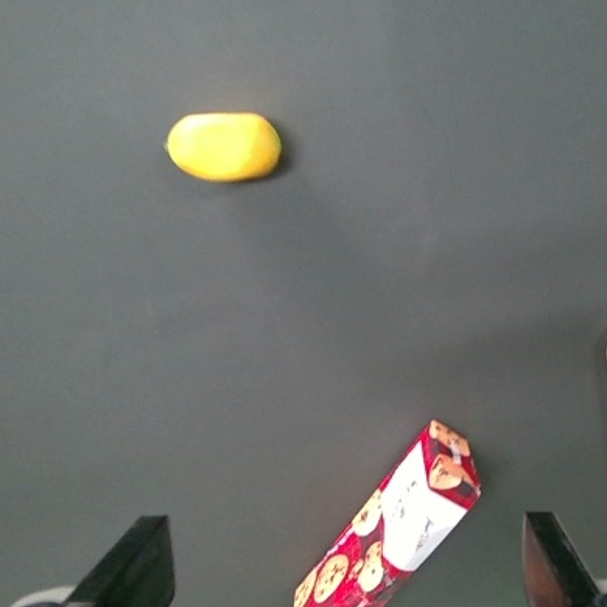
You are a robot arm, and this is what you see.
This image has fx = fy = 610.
fingertip distance (the red cookie box at x=430, y=492) = 33.6cm
